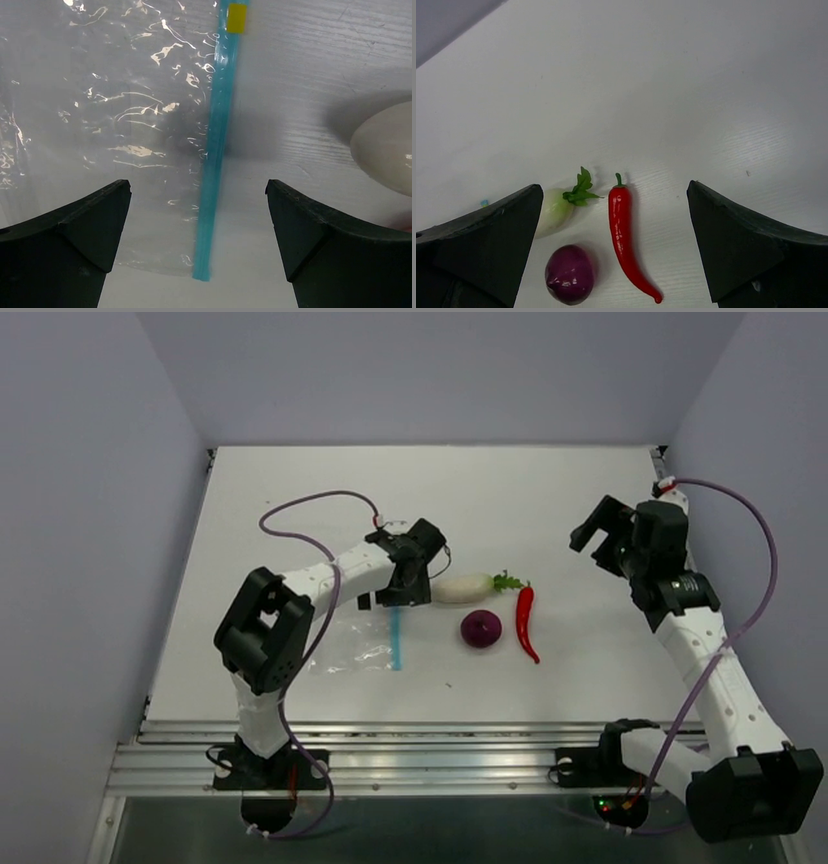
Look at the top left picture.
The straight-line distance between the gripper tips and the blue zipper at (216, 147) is 4 centimeters.
